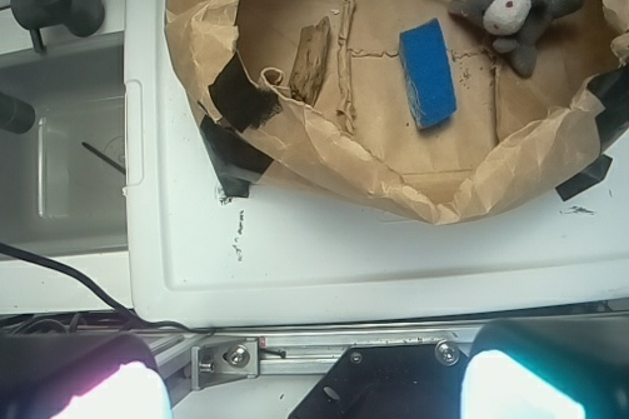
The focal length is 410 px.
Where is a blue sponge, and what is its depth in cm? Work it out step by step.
Position in the image: (427, 71)
Endpoints: (418, 27), (437, 124)
Size in pixels = √((437 − 418)² + (124 − 27)²) = 99 px
True size ≈ 6.8 cm
Depth = focal length × true size / size in pixels = 410 × 6.8 / 99 = 28.2 cm
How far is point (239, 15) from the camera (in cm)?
30.3
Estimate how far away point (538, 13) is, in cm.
23.8
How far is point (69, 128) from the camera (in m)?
0.40
